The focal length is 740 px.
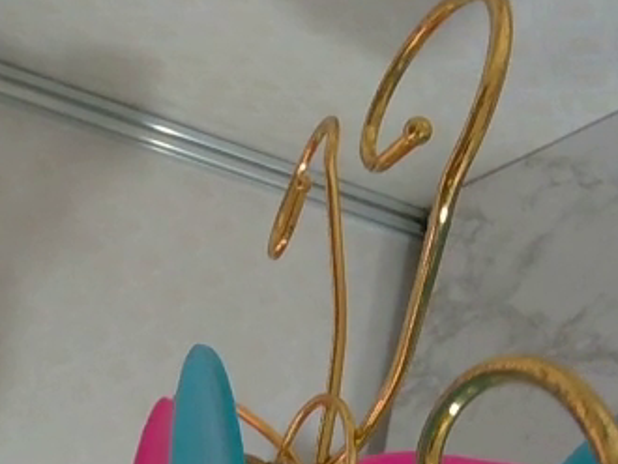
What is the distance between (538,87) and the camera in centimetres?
64.2

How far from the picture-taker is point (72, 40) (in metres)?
0.714

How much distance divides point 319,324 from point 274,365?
79mm

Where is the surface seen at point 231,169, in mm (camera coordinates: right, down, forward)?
(-94, -74, 895)

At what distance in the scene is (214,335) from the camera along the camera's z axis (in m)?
0.860

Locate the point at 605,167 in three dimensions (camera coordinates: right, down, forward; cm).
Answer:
(24.6, -5.2, 64.5)

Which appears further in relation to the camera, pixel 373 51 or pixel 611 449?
pixel 373 51

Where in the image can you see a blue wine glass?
(206, 436)

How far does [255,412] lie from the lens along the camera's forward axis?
859 mm

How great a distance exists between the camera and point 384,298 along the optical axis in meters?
0.959

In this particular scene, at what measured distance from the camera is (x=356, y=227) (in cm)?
96.4

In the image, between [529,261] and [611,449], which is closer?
[611,449]

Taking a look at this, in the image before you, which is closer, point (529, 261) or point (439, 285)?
point (529, 261)

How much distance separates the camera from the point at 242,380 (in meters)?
0.861

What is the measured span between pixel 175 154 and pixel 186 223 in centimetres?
8.2

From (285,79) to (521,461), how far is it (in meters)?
0.400

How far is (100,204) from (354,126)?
301 millimetres

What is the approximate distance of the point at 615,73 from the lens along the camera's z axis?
0.605 meters
